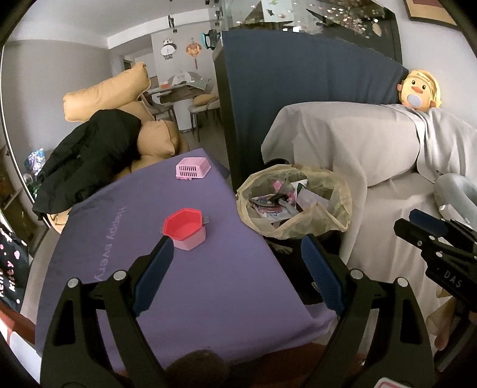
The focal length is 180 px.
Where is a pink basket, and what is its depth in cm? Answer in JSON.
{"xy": [193, 168], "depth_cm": 43.5}
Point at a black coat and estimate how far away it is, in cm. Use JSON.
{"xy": [89, 155], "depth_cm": 59.5}
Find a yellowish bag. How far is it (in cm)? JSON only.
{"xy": [294, 206], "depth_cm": 33.6}
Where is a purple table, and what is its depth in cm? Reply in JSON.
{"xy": [185, 286], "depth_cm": 21.6}
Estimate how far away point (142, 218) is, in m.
0.353
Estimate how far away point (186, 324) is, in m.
0.170
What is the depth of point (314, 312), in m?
0.165
